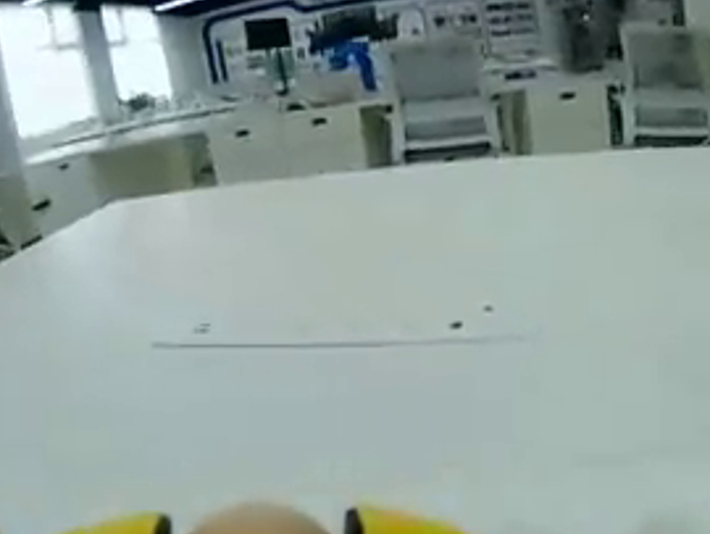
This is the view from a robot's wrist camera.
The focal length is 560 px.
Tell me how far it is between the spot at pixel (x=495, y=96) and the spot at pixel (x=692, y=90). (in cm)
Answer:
Approximately 98.8 cm
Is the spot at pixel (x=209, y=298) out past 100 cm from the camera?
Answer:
No
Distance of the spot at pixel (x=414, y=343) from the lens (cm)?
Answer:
Approximately 38.3 cm
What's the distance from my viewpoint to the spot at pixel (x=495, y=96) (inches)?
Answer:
Approximately 96.5 in
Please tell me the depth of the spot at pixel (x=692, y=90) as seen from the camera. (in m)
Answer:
Approximately 2.150 m
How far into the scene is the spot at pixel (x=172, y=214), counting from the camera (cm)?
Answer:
Approximately 85.6 cm
